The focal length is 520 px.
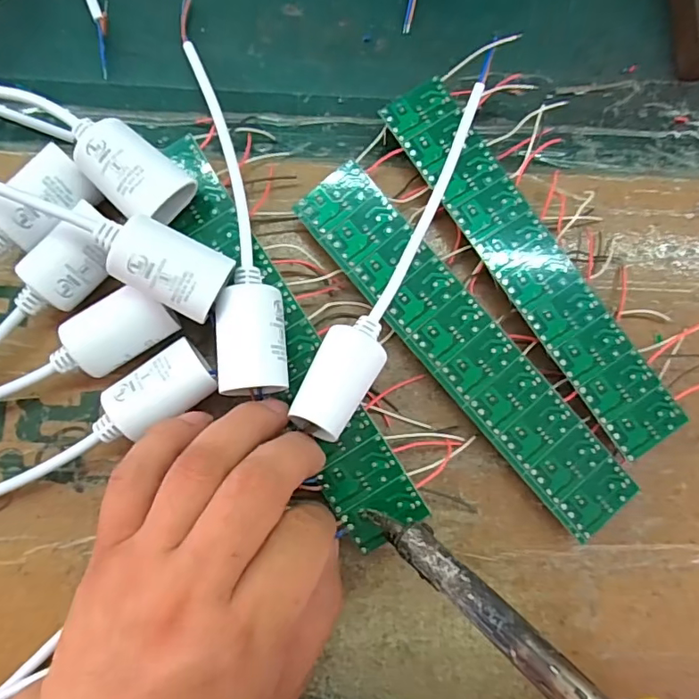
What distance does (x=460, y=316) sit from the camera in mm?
244

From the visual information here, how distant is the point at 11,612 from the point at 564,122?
0.36 meters

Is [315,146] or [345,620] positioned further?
[315,146]

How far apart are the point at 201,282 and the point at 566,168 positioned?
201mm

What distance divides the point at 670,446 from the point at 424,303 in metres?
0.14

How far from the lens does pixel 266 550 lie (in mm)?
174

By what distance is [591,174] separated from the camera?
0.28 meters

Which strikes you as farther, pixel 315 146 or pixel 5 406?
pixel 315 146

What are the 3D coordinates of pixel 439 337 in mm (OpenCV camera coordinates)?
(42, -6, 243)

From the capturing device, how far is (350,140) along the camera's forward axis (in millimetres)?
271

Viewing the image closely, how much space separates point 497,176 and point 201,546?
20.9 cm

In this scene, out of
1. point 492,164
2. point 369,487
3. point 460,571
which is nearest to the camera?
point 460,571

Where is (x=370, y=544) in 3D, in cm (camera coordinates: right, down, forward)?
(0.9, 8.5, 22.8)

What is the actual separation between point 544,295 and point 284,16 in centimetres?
19.9

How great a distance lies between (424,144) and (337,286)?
0.08 metres

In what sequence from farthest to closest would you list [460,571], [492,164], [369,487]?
1. [492,164]
2. [369,487]
3. [460,571]

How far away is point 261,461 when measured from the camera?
183mm

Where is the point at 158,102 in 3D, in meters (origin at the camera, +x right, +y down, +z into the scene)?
(-0.097, -0.126, 0.265)

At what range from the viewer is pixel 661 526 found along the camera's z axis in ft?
0.83

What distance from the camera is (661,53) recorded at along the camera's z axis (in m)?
0.29

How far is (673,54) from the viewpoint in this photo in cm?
28.9

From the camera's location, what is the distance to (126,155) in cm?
21.8

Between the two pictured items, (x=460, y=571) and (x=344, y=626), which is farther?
(x=344, y=626)
